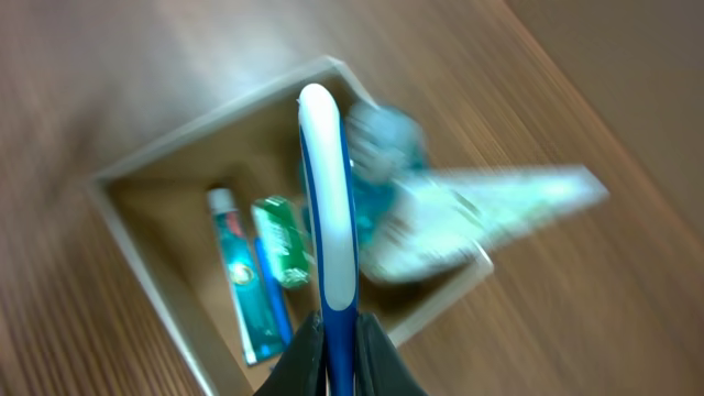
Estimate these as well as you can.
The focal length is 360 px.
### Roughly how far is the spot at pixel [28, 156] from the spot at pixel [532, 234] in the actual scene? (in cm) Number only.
48

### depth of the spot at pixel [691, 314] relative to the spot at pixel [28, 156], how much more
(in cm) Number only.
5

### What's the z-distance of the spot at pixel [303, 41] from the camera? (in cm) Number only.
39

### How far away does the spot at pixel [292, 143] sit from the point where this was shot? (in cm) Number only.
35

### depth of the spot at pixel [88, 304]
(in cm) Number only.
28

